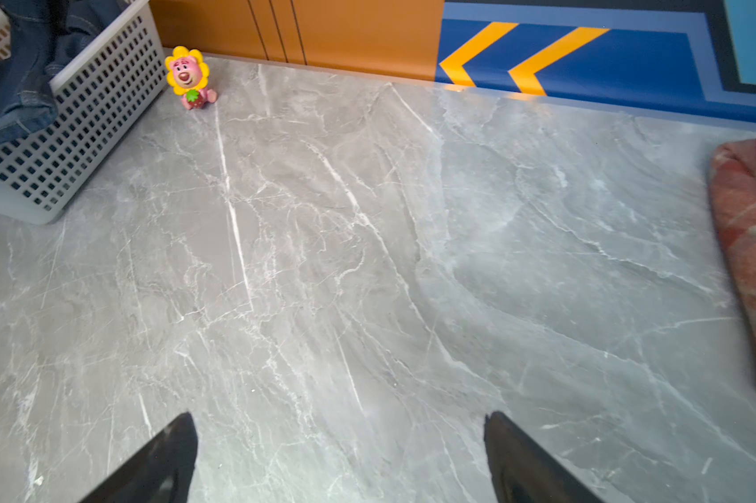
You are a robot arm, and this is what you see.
What three-part shift, in the hand's frame, reaches the basket at column 20, row 179?
A) right: 33cm; up: 1cm; forward: 26cm B) left: 33cm; up: 1cm; forward: 26cm
B
